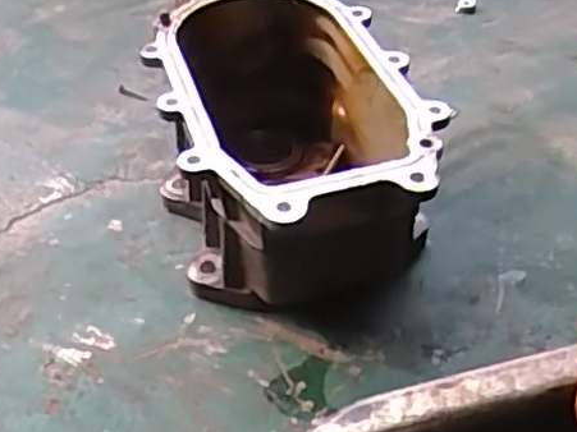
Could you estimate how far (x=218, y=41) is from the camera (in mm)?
660

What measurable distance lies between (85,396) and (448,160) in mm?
355

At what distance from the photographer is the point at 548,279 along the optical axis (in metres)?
0.558

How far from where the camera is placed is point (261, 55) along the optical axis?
2.173 ft

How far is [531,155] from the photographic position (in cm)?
66.9

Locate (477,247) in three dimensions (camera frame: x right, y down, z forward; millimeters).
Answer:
(142, 24, 582)

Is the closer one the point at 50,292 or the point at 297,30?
the point at 50,292

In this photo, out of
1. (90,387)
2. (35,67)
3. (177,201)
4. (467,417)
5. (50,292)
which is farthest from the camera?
(35,67)

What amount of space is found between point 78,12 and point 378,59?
44.4cm

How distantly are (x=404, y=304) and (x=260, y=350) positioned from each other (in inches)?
4.18

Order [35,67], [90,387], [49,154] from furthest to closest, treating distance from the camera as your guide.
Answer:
1. [35,67]
2. [49,154]
3. [90,387]

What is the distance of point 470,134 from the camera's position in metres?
0.695

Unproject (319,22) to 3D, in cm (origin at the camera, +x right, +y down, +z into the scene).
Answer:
(2.4, -15.0, 61.1)

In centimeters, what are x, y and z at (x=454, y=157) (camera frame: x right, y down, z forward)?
(14.2, -4.9, 66.8)

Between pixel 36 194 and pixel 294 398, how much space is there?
292 millimetres

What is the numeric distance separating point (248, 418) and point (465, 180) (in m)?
0.291

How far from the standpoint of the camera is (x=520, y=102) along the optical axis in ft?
2.387

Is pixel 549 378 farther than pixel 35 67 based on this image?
No

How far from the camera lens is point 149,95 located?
736 millimetres

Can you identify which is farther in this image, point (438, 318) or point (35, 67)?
point (35, 67)

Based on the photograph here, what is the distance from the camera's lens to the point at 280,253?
0.474 meters

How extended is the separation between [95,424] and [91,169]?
0.252 meters

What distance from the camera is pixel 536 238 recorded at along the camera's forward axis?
588 mm
